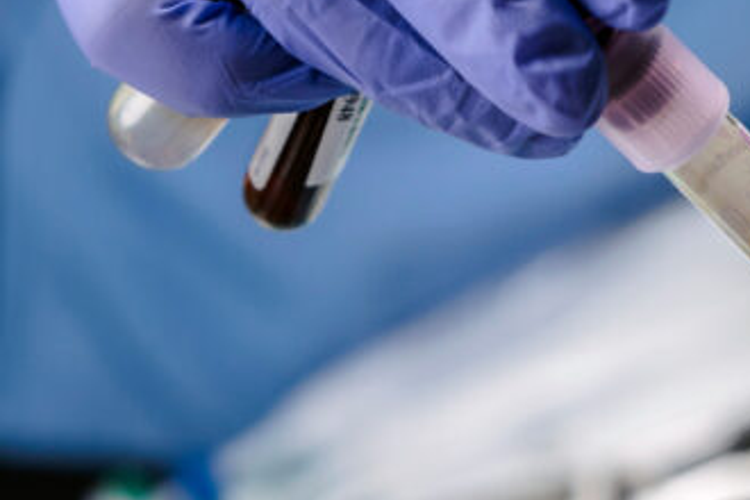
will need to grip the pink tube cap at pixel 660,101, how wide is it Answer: 1.7 cm.
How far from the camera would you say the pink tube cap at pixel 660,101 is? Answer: 39.6 cm.
